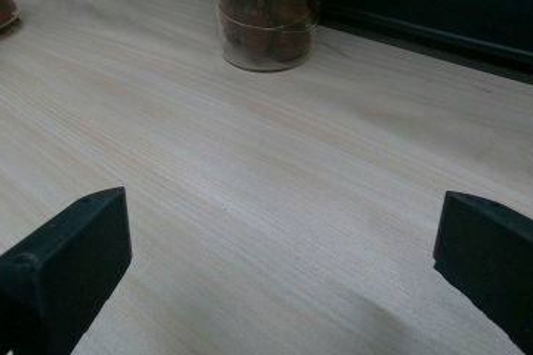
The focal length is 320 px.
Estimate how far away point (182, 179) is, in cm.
15.0
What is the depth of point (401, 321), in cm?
10.7
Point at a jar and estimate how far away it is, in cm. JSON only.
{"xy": [268, 27], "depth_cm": 18.7}
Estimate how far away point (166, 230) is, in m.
0.133
